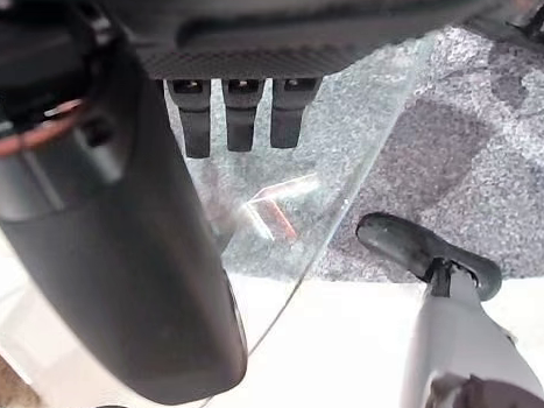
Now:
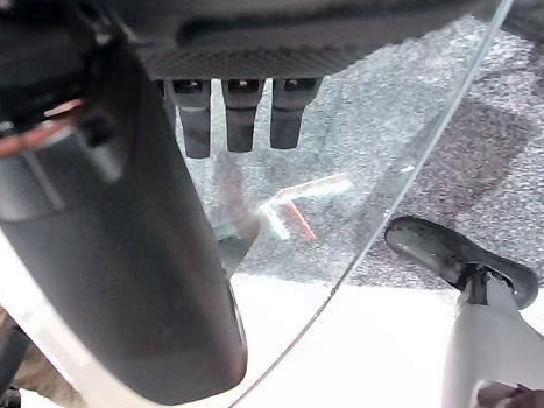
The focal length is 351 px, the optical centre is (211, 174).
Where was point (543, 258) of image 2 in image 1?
[506, 250]
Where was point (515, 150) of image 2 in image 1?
[477, 147]
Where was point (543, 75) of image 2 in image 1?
[503, 73]
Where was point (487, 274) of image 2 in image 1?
[452, 267]
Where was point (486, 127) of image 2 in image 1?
[450, 124]
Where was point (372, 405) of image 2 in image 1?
[347, 397]
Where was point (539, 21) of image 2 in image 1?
[499, 21]
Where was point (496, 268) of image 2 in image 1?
[461, 261]
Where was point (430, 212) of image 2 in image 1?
[399, 208]
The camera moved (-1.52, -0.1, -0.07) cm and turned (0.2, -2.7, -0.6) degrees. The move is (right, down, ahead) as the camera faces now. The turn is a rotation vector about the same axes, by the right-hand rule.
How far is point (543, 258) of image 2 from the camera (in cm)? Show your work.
Match in image 1: (506, 250)
Lens distortion: small
Without the rotation = (506, 250) rotated by (-0.2, 2.7, 0.6) degrees = (535, 258)
Shift in x = 535 − 543 = -8 px, too small to triangulate
Depth by eye ≈ 50.0 cm
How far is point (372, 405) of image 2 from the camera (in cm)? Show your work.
Match in image 1: (347, 397)
Lens distortion: small
Without the rotation = (347, 397) rotated by (-0.2, 2.7, 0.6) degrees = (364, 405)
Shift in x = 364 − 372 = -8 px, too small to triangulate
Depth by eye ≈ 71.7 cm
